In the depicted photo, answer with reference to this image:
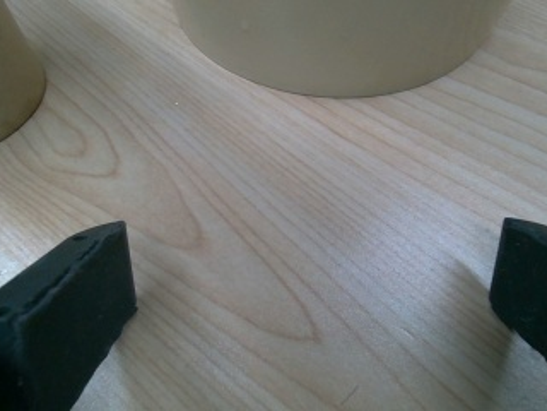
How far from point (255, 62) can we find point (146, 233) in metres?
0.065

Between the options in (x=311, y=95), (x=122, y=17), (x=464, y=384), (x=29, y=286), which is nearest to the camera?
(x=29, y=286)

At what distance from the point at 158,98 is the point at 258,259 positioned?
68 mm

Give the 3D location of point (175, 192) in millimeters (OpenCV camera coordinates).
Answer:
(-29, -4, 111)

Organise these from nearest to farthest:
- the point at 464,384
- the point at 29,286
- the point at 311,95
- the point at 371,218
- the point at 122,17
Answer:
the point at 29,286
the point at 464,384
the point at 371,218
the point at 311,95
the point at 122,17

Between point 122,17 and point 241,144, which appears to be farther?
point 122,17

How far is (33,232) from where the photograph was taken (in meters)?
0.106

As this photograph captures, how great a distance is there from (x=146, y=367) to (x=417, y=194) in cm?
8.7

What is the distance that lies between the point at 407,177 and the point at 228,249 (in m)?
0.058

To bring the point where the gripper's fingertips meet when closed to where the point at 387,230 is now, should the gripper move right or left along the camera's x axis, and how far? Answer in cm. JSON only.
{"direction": "right", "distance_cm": 2.1}

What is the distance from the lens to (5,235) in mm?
105

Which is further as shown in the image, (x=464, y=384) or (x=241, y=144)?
(x=241, y=144)

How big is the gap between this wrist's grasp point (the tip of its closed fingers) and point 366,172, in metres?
0.026

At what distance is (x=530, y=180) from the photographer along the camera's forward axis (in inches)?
4.38

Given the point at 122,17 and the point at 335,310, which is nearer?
the point at 335,310

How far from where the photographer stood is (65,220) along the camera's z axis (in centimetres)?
10.7

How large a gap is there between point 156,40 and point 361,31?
0.079 metres

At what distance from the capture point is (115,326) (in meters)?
0.077

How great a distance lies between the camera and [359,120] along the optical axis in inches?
4.81

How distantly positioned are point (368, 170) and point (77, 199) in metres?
0.087

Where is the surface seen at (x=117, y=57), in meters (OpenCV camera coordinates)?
(-0.057, -0.054, 0.137)

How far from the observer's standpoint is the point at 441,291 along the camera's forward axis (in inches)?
3.79

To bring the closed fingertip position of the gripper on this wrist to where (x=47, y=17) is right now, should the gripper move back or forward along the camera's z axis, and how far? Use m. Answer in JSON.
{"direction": "forward", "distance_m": 0.035}

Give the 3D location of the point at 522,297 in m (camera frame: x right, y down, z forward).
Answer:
(0.051, 0.019, 0.075)

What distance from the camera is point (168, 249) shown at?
0.103 meters

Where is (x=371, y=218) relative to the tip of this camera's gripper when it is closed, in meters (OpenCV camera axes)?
(0.018, -0.005, -0.006)

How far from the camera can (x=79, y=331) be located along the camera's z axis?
0.065 meters
